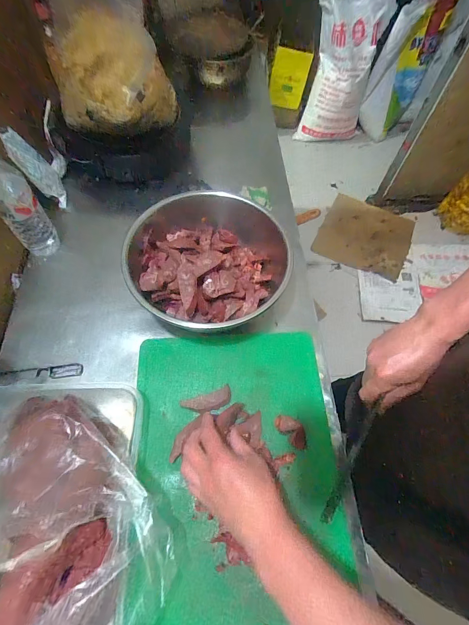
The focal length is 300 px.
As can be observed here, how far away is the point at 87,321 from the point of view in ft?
1.954

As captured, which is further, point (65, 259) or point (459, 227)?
point (459, 227)

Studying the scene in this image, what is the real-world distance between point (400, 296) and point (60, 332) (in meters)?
1.568

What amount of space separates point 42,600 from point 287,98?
2.397 meters

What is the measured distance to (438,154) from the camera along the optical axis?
5.189ft

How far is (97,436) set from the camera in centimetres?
42.0

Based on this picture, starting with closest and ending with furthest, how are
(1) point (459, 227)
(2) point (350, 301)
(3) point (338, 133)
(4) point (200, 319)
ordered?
(4) point (200, 319) < (2) point (350, 301) < (1) point (459, 227) < (3) point (338, 133)

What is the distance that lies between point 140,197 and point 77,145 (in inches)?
6.67

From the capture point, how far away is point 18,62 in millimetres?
605

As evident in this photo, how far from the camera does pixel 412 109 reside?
2094 millimetres

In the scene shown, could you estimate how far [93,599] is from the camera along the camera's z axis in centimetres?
35.4

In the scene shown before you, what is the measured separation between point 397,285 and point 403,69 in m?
1.326

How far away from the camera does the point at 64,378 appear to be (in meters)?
0.538

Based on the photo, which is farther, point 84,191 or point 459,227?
point 459,227

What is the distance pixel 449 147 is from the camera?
1.536m

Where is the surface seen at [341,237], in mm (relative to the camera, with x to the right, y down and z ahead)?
(617, -434, 1745)

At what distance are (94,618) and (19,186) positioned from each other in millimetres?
649

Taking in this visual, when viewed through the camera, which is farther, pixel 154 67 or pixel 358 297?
pixel 358 297

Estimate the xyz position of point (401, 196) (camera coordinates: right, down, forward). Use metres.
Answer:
(0.997, -0.692, 1.803)

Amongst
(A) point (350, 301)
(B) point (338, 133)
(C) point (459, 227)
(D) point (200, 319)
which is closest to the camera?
(D) point (200, 319)

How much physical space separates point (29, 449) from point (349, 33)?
205.1 cm

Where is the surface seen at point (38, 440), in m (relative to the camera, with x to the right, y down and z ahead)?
(-0.257, 0.169, 0.397)

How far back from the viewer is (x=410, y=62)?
5.910 ft
